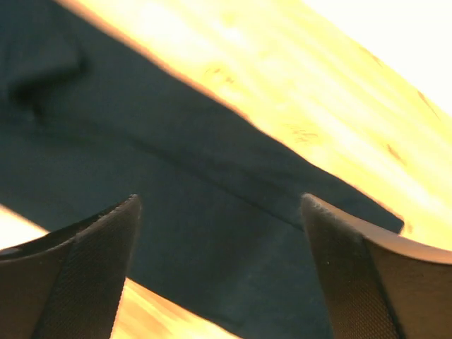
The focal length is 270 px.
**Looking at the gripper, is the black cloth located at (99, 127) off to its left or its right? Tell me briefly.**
Left, I think.

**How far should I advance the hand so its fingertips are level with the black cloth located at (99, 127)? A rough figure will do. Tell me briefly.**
About 12cm.

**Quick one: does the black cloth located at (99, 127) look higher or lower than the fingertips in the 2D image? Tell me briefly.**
The black cloth located at (99, 127) is higher in the 2D image.

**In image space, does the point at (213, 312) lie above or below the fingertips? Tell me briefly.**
The point at (213, 312) appears below the fingertips in the 2D image.

